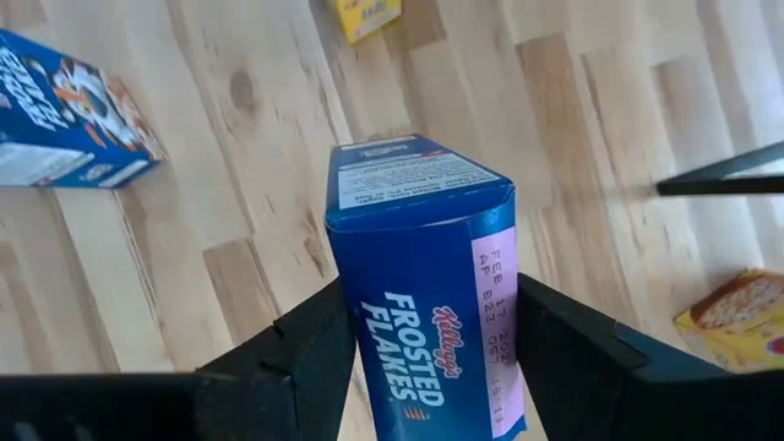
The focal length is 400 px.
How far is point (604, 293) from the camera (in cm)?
29.8
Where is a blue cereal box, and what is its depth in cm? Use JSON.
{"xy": [422, 276], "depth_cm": 8.3}
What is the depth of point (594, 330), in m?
0.070
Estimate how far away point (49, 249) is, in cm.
29.4
